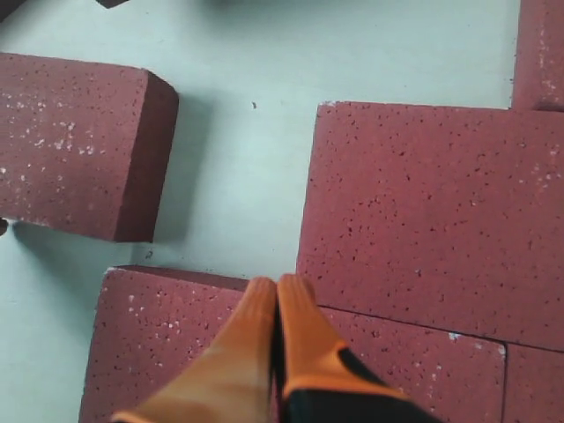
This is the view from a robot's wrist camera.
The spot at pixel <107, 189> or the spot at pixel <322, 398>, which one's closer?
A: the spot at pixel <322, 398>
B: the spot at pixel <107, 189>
A

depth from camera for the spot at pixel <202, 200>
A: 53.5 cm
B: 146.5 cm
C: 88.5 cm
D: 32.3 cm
D

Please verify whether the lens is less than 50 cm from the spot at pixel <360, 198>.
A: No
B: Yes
B

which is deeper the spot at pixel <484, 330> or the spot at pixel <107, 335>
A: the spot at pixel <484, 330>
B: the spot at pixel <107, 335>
B

